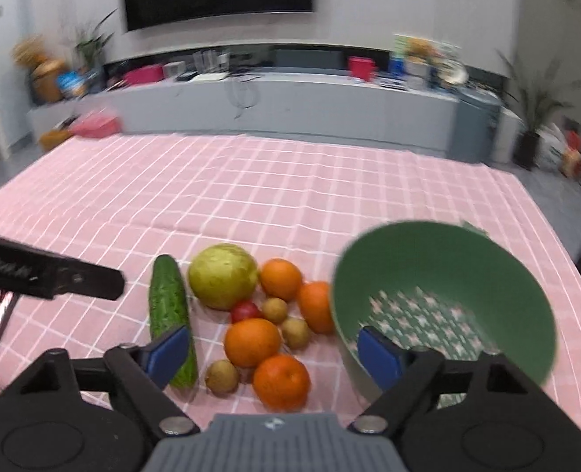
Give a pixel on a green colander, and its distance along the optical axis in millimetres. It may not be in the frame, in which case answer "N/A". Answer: [446, 303], 290 mm
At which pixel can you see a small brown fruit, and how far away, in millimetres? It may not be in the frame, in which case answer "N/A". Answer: [222, 376], 226 mm
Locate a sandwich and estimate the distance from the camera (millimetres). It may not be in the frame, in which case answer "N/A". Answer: N/A
